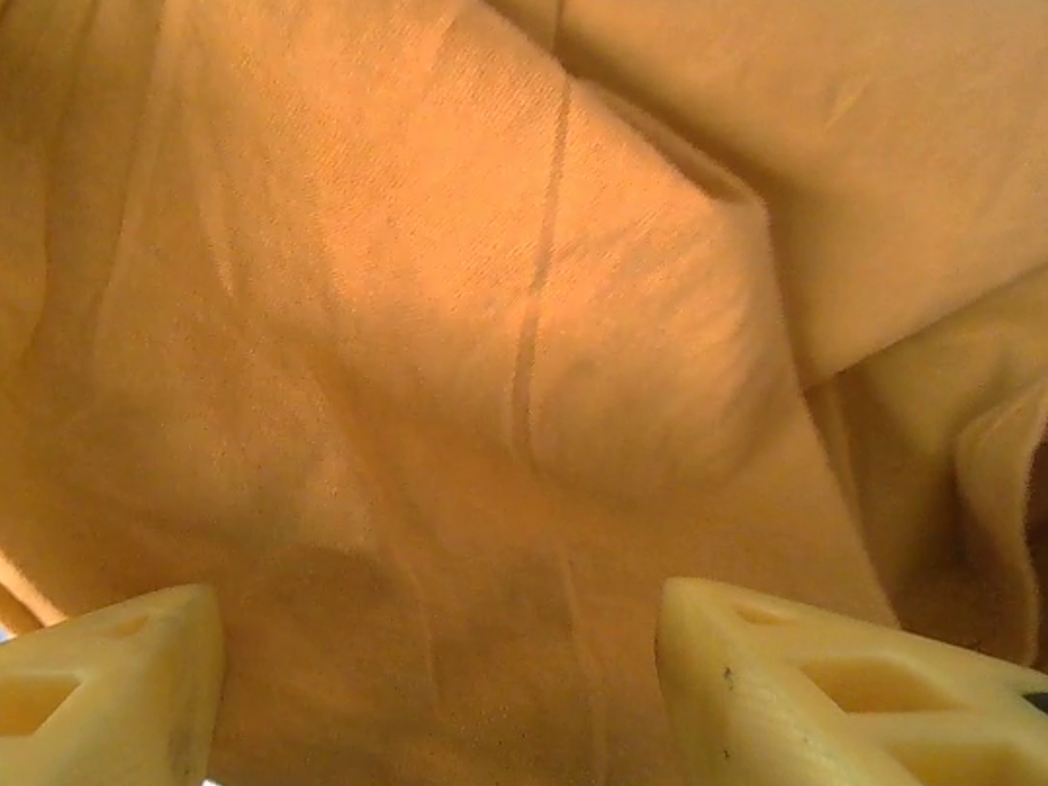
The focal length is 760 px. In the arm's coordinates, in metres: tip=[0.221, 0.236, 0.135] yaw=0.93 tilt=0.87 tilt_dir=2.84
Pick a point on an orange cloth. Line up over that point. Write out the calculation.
Orange cloth: pixel (323, 275)
Spot straight below the gripper: (482, 617)
Error right in the picture: about -0.016 m
Error up in the picture: about 0.049 m
Picture right, in the arm's axes = (cos(yaw), sin(yaw)) = (cos(0.93), sin(0.93)) = (0.598, 0.802)
Picture up, in the arm's axes = (-sin(yaw), cos(yaw)) = (-0.802, 0.598)
Move = error right * picture right + error up * picture up = -0.016 * (0.598, 0.802) + 0.049 * (-0.802, 0.598) = (-0.049, 0.016) m
New position = tip + move = (0.221, 0.236) + (-0.049, 0.016) = (0.172, 0.252) m
Distance to move = sqrt((-0.049)^2 + 0.016^2) = 0.052 m
Lined up already (within 0.02 m)? 0.052 >= 0.02, so no
